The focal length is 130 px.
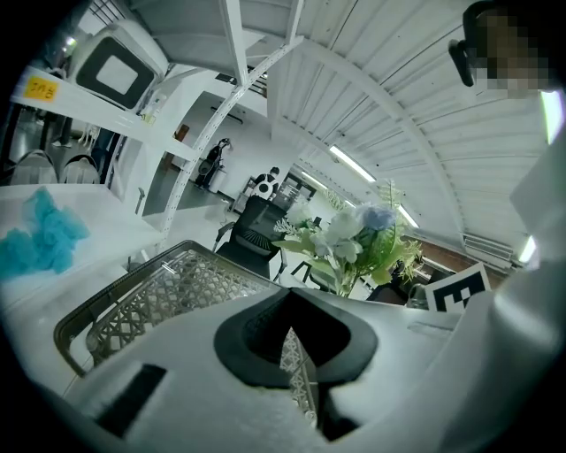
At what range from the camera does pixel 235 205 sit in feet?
12.669

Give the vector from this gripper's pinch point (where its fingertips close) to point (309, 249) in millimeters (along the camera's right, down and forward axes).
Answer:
(23, -21, 64)

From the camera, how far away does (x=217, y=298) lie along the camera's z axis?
0.383m

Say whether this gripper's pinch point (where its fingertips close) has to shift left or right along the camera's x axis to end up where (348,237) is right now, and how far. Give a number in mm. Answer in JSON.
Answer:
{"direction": "right", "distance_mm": 63}

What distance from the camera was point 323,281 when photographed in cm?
77.1

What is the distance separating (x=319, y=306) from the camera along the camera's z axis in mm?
75

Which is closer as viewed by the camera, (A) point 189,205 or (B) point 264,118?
(A) point 189,205

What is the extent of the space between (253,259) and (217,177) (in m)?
3.246

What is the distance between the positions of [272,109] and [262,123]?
135.3 cm

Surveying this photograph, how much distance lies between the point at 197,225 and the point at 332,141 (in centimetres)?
326.4

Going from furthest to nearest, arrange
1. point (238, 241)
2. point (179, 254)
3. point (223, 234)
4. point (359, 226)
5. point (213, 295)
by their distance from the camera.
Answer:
point (238, 241)
point (223, 234)
point (179, 254)
point (213, 295)
point (359, 226)

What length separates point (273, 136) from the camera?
142.04 inches

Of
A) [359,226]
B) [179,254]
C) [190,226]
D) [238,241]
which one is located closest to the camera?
[359,226]

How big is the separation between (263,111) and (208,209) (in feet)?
8.497

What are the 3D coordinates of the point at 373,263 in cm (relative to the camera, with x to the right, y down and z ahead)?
(11.1, 4.9, 14.8)

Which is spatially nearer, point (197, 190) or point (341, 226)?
point (341, 226)

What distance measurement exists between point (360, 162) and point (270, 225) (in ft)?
9.542

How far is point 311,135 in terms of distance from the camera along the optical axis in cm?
288.0

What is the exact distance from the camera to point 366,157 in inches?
98.07

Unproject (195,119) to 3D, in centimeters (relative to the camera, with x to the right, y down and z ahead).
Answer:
(-271.6, -314.2, 293.0)

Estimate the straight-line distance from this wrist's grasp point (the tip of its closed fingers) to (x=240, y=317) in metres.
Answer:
0.058

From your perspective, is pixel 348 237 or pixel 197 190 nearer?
pixel 348 237

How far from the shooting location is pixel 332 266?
161mm

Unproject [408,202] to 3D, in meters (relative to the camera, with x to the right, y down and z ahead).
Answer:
(3.323, -0.604, 2.847)

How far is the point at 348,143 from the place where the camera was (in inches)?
97.08

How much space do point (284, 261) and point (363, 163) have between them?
3105 millimetres

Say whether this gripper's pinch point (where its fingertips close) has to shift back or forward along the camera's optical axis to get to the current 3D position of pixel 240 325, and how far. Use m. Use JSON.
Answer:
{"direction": "back", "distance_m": 0.055}
